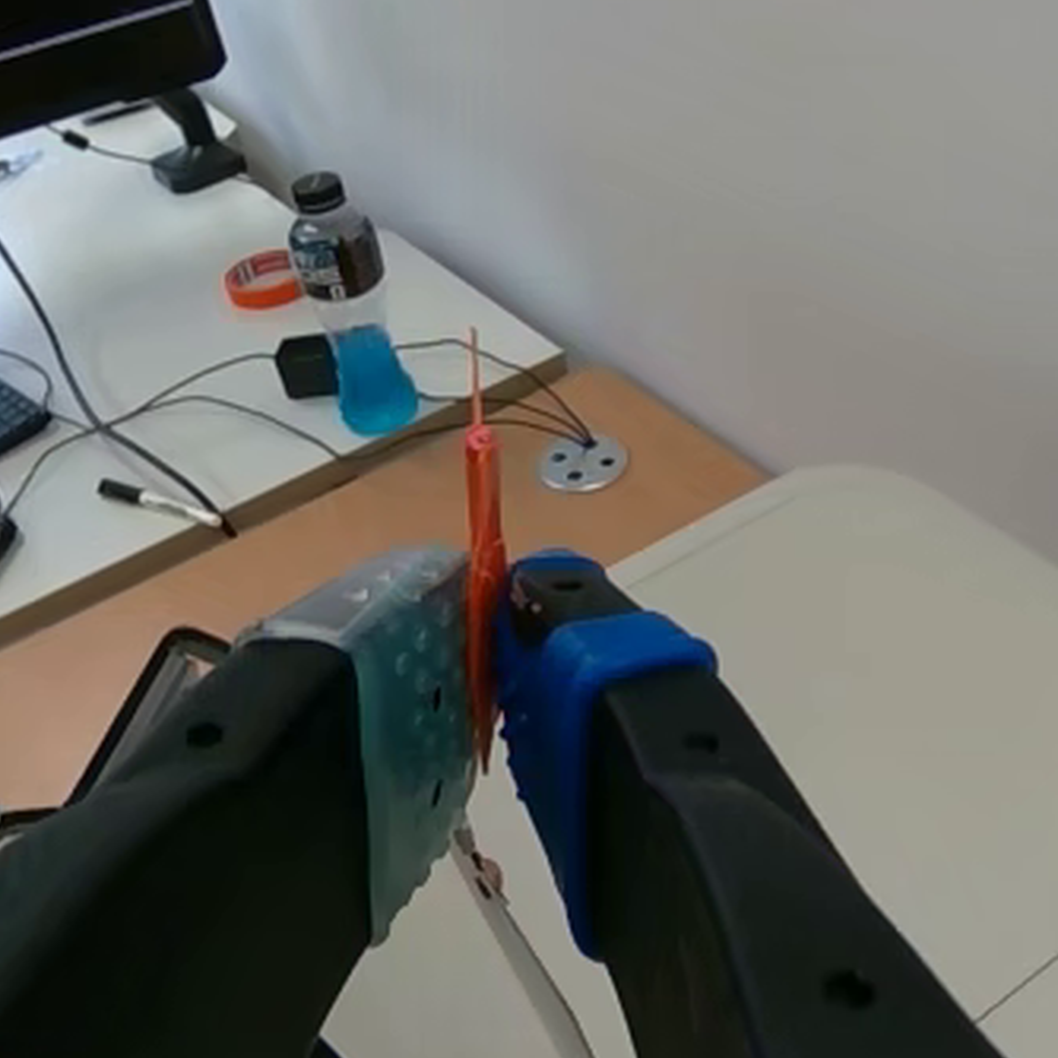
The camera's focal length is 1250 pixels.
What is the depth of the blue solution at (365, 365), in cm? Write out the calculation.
Real span ≈ 9.5 cm
Endpoints: (353, 327), (387, 429)
Span in pixels = √((387 - 353)² + (429 - 327)²) = 108 px
Distance = focal length · real span / span in pixels = 1250 · 9.5 / 108 = 110.0 cm
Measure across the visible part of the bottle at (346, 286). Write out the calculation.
Real span ≈ 22.6 cm
Endpoints: (310, 175), (392, 428)
Span in pixels = √((392 - 310)² + (428 - 175)²) = 266 px
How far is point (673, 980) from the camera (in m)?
0.082
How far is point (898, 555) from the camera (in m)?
0.578
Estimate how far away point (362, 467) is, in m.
1.062
